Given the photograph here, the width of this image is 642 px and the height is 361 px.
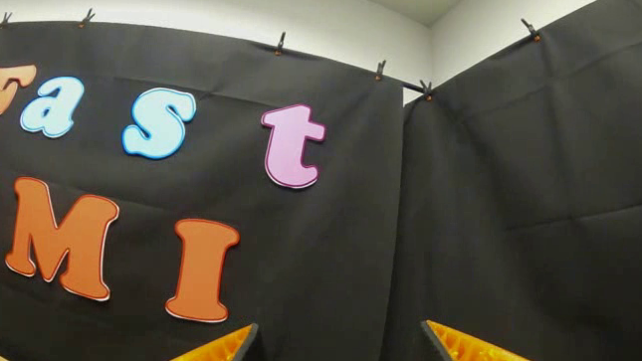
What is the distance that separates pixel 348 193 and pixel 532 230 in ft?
1.57

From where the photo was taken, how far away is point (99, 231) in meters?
0.66

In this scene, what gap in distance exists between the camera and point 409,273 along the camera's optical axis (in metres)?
0.80

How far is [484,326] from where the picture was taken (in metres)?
0.56

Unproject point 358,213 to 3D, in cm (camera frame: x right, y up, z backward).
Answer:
(10.1, -9.6, -85.9)

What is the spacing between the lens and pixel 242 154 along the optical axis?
821 millimetres

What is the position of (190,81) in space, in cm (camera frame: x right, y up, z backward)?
(-35.8, 32.0, -82.4)

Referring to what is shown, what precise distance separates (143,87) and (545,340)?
115.1 centimetres

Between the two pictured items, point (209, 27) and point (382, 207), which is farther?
point (209, 27)

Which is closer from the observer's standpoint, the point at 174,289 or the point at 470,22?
the point at 174,289

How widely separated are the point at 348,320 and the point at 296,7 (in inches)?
79.00

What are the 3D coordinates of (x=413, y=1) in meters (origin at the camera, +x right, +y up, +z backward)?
(0.629, 1.450, -1.932)

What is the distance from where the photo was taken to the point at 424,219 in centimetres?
85.0

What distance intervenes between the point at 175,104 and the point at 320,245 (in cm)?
56.5

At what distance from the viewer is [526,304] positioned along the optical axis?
49.9cm

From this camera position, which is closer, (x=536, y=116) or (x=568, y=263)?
(x=568, y=263)

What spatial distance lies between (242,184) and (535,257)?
0.69m

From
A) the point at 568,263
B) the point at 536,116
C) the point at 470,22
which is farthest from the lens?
the point at 470,22

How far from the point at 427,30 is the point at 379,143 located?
1761 millimetres

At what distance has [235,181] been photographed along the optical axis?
80.3 centimetres

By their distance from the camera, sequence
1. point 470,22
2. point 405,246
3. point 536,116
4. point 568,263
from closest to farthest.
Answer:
1. point 568,263
2. point 536,116
3. point 405,246
4. point 470,22

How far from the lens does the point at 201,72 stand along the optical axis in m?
0.84

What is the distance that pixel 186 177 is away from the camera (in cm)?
76.3
